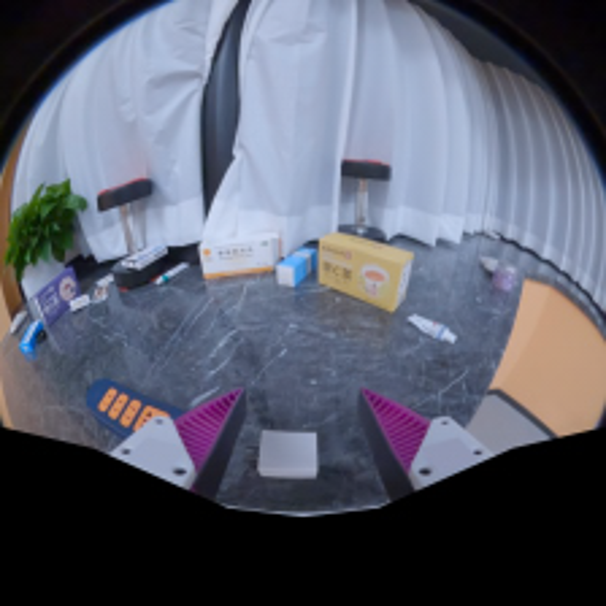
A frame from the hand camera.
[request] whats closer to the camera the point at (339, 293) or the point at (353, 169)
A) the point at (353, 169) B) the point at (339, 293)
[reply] B
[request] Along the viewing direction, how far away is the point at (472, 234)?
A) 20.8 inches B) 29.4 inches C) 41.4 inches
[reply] C
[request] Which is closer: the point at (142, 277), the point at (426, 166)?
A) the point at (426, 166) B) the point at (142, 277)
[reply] B
